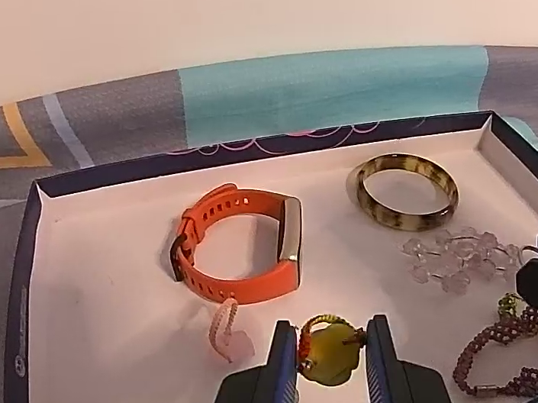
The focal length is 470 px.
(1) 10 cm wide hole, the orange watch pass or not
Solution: yes
